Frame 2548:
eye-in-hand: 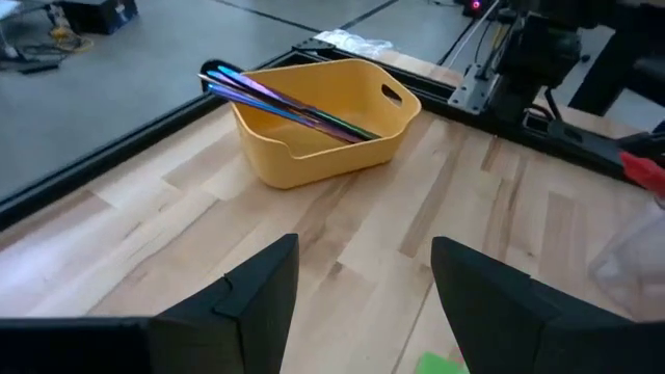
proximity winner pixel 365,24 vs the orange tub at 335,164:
The orange tub at 335,164
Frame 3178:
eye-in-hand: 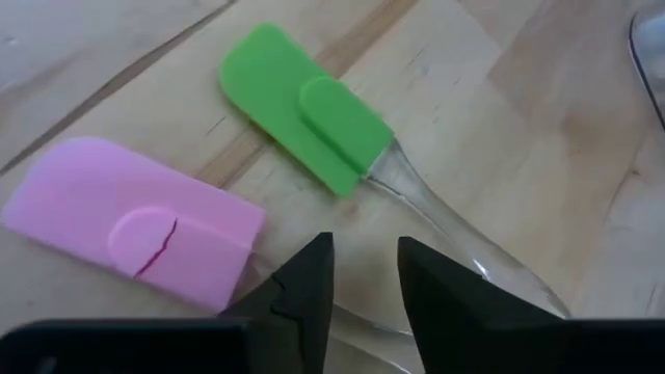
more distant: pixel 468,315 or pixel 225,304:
Pixel 225,304
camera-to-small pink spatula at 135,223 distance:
3 in
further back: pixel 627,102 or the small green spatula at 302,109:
Pixel 627,102
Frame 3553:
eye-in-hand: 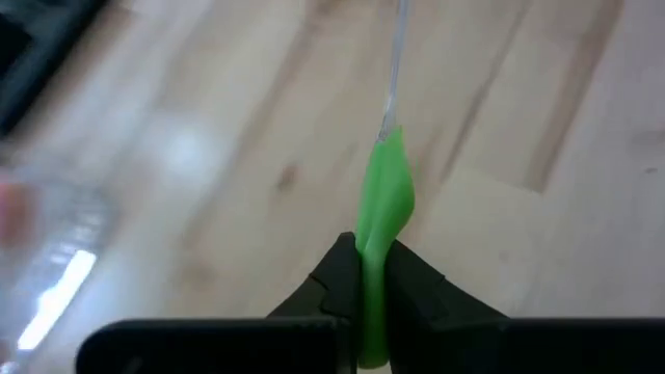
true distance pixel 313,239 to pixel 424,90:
4 in
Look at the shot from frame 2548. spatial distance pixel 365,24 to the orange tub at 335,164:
131 in
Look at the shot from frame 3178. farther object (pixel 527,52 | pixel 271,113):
Pixel 527,52
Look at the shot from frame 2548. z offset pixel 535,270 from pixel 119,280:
2 in
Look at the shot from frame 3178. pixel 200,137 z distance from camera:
4 in
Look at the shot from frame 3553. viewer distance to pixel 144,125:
10 in
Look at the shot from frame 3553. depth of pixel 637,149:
6 in
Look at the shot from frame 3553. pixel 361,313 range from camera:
3 in
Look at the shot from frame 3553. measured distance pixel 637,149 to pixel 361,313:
6 in
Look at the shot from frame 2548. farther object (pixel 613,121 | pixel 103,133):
Pixel 103,133
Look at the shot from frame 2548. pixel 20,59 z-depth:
85 in
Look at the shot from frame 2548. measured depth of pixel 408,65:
25 in
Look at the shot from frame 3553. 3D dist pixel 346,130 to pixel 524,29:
4 in
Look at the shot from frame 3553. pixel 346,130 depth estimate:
8 in
